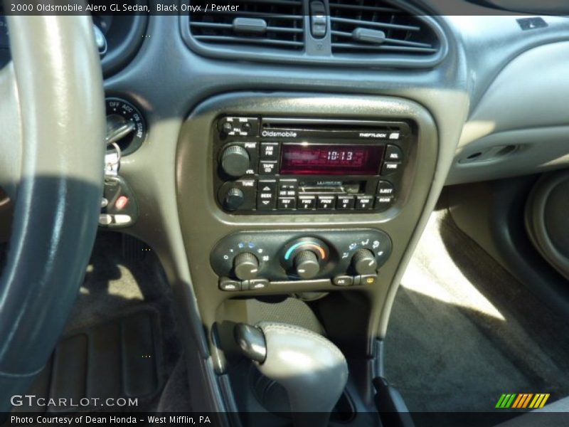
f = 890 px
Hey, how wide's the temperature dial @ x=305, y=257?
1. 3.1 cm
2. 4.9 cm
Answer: 2
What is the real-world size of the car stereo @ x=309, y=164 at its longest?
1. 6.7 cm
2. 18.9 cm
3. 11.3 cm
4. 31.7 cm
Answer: 2
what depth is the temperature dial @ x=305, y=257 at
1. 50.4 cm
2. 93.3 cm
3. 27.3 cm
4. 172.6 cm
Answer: 2
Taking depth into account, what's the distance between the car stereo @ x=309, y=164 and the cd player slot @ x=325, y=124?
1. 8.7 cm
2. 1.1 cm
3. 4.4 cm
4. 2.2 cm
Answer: 3
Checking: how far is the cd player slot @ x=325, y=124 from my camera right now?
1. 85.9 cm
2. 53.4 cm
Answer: 1
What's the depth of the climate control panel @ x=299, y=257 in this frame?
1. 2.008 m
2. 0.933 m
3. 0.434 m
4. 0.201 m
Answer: 2
